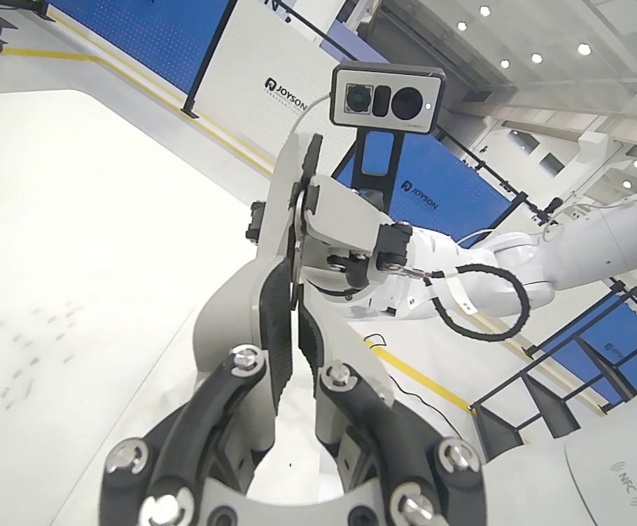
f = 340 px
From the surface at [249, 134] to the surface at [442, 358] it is 2.58 m.
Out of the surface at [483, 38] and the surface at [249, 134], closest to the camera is the surface at [249, 134].
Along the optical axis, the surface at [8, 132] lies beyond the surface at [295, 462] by 0.07 m.
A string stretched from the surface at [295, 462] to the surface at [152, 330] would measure 0.20 m.
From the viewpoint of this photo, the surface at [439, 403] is 2.03 m away.
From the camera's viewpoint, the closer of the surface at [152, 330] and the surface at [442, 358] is the surface at [152, 330].
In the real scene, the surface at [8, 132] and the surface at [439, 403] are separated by 2.25 m, point to point.
